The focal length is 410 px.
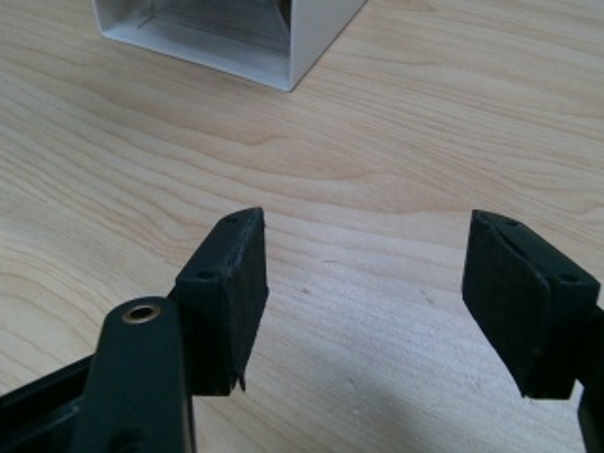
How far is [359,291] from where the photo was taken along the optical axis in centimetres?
15.8

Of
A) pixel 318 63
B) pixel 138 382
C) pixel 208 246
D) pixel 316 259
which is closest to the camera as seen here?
pixel 138 382

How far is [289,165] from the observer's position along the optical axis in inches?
7.79

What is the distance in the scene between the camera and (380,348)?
0.476 feet

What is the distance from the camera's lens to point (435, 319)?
0.491 feet

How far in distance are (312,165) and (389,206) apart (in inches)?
1.69

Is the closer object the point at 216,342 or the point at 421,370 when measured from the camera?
the point at 216,342

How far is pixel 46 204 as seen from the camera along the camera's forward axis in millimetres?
191

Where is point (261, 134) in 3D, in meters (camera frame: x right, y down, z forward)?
(-0.020, -0.047, 0.211)

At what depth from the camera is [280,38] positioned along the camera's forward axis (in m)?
0.256

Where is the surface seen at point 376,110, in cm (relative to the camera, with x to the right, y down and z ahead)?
(4.0, -6.2, 21.8)

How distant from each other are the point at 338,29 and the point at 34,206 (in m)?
0.195

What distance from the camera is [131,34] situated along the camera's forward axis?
0.267 metres

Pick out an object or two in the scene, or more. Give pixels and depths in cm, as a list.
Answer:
- white box (244, 36): 26.0 cm

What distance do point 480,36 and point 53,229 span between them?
0.263 meters

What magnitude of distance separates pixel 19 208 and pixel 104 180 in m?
0.037

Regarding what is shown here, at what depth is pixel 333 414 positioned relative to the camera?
0.134 meters
